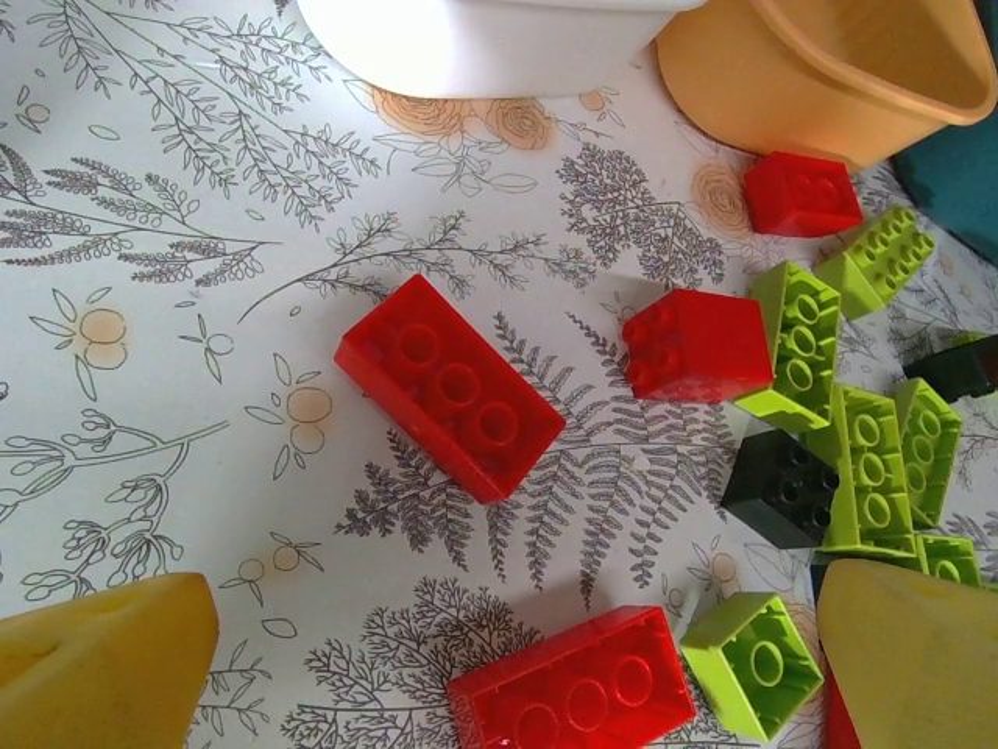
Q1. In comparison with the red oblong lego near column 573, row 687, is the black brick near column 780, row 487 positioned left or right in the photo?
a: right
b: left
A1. a

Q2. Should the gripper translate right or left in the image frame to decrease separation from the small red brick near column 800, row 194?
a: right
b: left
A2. a

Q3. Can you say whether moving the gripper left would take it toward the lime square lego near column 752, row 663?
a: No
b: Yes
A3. a

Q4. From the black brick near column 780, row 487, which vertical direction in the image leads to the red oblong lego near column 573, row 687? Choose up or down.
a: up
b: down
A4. b

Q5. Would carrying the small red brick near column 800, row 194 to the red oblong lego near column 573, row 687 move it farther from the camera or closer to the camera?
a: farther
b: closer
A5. b

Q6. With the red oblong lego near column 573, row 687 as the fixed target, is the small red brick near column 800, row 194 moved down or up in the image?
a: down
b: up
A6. a

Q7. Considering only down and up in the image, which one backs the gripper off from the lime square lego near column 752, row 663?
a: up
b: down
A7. a

